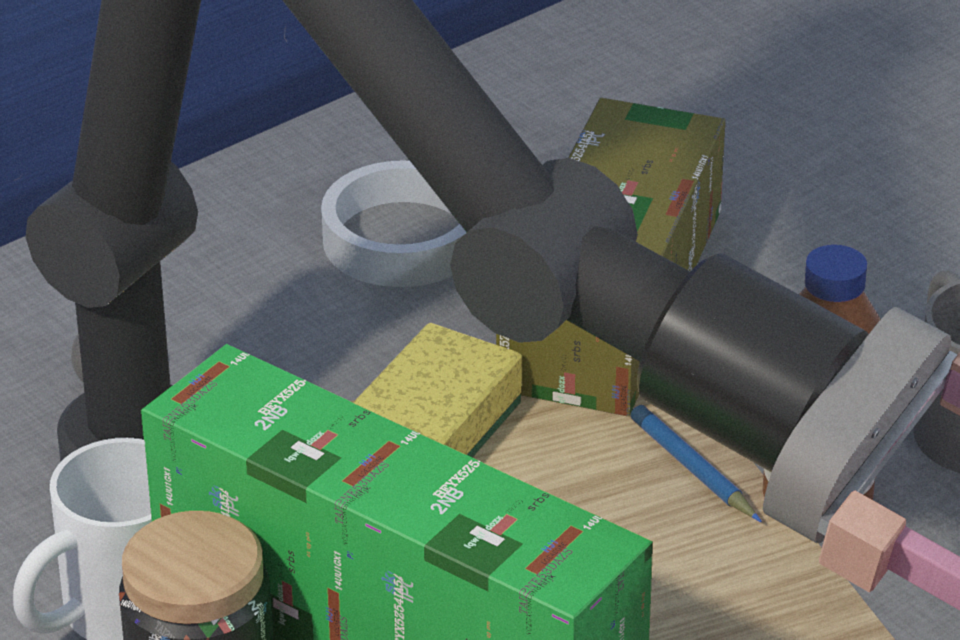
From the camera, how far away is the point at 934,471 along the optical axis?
63.74 inches

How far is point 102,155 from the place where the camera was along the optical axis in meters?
1.47

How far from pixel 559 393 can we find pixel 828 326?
0.37 meters

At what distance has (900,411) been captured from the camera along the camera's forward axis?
51.69 inches

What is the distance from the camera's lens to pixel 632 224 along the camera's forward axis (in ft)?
4.49

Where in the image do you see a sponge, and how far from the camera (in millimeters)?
(448, 388), 1621 millimeters

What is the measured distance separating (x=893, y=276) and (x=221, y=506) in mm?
516

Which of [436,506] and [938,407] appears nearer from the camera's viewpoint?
[436,506]

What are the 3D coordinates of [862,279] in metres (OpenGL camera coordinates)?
(0.188, 0.020, -1.512)

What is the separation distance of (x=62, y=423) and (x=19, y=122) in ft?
1.23

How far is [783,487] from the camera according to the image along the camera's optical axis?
1.28m

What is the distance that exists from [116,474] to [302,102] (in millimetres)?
592

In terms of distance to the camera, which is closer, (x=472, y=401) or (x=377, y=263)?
(x=472, y=401)

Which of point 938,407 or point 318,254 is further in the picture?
point 318,254

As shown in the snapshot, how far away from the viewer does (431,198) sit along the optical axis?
181.0cm

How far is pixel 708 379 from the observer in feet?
4.28

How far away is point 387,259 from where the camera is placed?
1739 mm

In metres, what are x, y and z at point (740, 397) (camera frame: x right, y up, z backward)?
(0.110, -0.033, -1.298)
